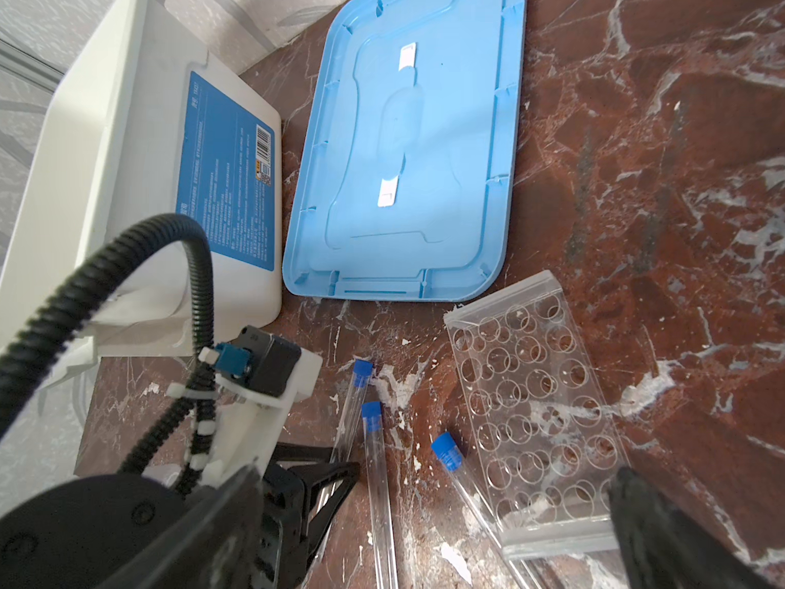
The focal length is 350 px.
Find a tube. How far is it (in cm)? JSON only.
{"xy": [377, 470], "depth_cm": 27.8}
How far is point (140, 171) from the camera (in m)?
0.279
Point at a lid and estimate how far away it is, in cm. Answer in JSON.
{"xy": [404, 184], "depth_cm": 32.0}
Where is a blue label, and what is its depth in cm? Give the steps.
Position in the image: (227, 147)
Edge pixels: (180, 171), (273, 171)
Span in pixels = 273 - 180 = 93 px
True span: about 10.2 cm
Distance from the camera = focal length * true span / span in pixels = 350 * 10.2 / 93 = 38.4 cm
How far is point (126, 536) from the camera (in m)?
0.111
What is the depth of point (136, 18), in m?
0.301
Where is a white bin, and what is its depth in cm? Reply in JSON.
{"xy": [148, 98], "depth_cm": 30.0}
